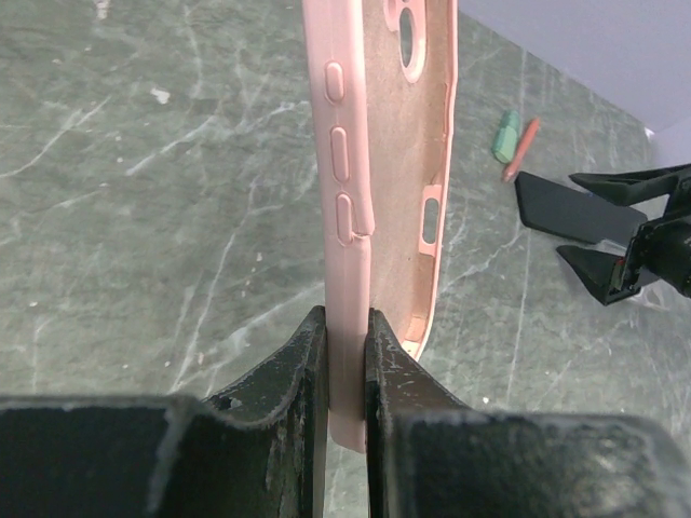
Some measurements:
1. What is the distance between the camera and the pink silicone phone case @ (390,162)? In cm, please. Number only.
13.0
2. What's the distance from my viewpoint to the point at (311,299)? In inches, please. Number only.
13.9
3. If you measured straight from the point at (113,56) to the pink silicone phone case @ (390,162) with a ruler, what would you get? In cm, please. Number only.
29.0
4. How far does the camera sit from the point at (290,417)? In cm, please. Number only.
7.2
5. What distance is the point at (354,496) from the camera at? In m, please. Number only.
0.324
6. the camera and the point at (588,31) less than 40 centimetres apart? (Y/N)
N
